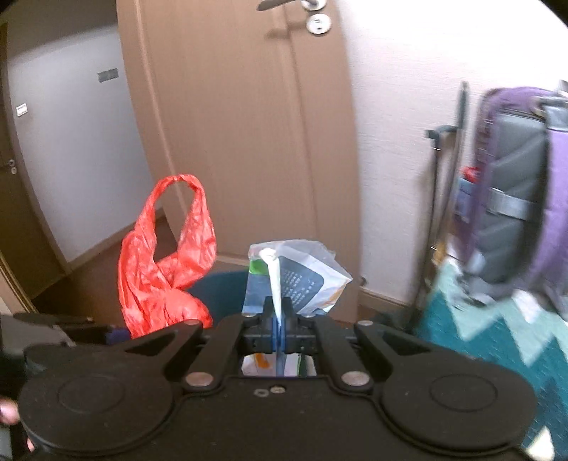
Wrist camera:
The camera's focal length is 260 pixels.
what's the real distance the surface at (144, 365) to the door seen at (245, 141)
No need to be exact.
71 centimetres

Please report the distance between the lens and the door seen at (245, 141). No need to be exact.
69 centimetres

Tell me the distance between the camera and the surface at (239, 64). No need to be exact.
57 centimetres

